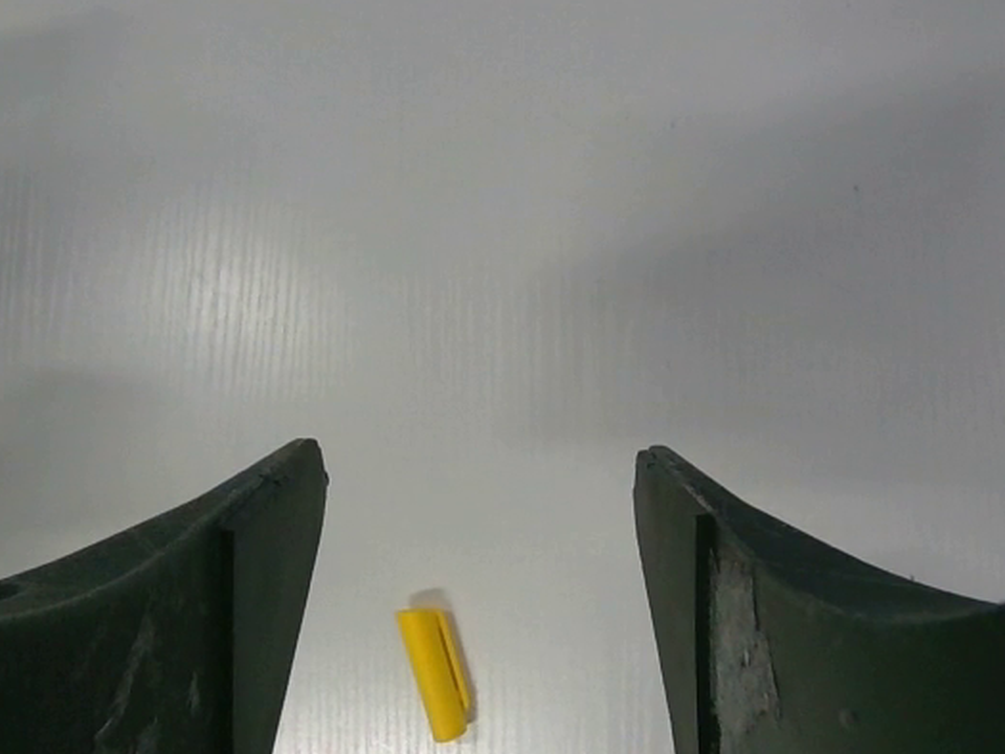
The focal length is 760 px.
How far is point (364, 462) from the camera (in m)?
0.257
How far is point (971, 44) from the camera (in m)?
0.233
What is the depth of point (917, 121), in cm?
23.3
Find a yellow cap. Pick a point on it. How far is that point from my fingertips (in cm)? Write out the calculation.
Where the fingertips would meet: at (492, 451), depth ~ 14.9 cm
Yellow cap: at (424, 628), depth ~ 23.8 cm
Forward = object depth - fingertip depth = 23.8 - 14.9 = 8.9 cm
Right of the fingertips ~ -2.4 cm
Down from the fingertips ~ 6.7 cm
Total distance = sqrt(forward**2 + right**2 + down**2) = sqrt(8.9**2 + (-2.4)**2 + 6.7**2) = 11.4 cm
